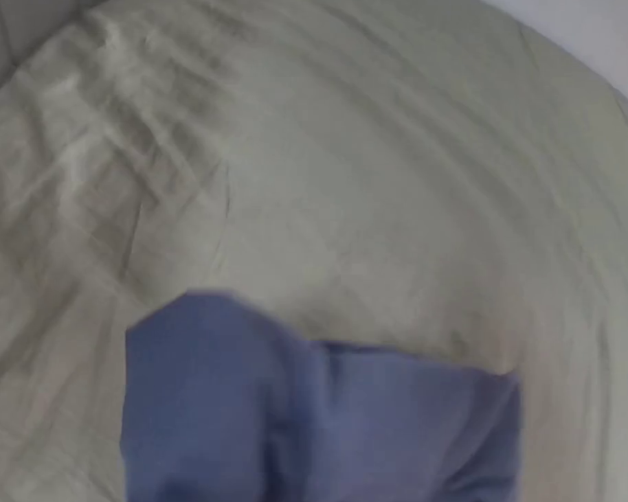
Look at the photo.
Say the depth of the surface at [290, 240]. 23.3 cm, roughly.
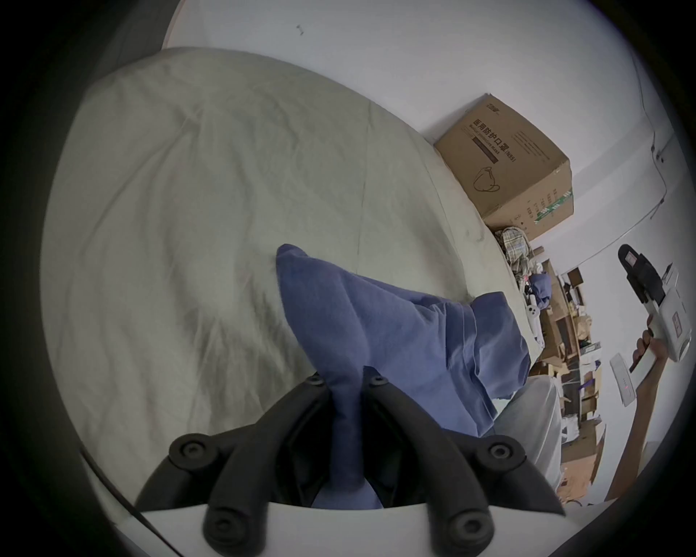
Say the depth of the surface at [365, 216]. 24.1 cm, roughly.
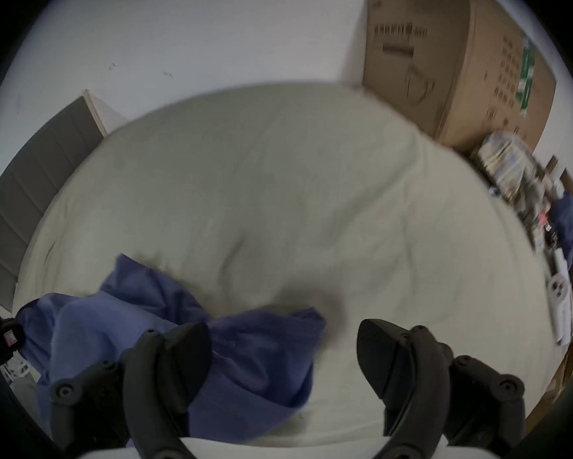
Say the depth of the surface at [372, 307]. 13.6 cm, roughly.
